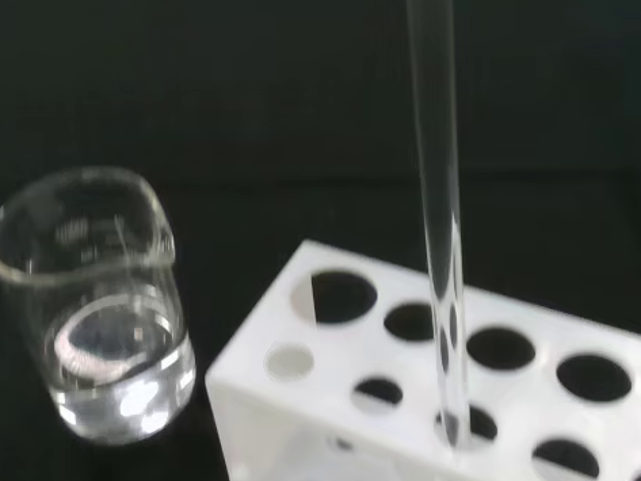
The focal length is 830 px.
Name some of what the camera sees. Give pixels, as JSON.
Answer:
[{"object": "glass rod", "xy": [437, 217]}]

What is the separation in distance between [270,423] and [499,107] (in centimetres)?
31.1

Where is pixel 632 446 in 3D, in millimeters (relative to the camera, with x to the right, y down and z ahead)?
(86, 57, 237)

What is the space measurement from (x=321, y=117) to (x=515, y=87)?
0.416ft

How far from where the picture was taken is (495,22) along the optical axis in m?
0.611

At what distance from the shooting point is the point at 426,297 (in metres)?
0.288

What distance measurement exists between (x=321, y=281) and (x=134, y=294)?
73mm

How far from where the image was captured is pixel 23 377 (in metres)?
0.391

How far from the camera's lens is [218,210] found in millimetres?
473

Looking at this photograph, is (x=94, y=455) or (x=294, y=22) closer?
(x=94, y=455)

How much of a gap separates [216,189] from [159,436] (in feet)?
0.571

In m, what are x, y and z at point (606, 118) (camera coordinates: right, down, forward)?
(0.171, -0.074, 0.509)

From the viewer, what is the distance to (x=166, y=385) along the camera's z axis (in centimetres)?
35.4

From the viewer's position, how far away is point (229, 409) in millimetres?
278

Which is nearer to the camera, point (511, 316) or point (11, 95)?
point (511, 316)

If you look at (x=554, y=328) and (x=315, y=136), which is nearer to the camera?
(x=554, y=328)

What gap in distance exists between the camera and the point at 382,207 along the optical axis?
46.4 cm

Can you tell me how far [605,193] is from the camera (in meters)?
0.458
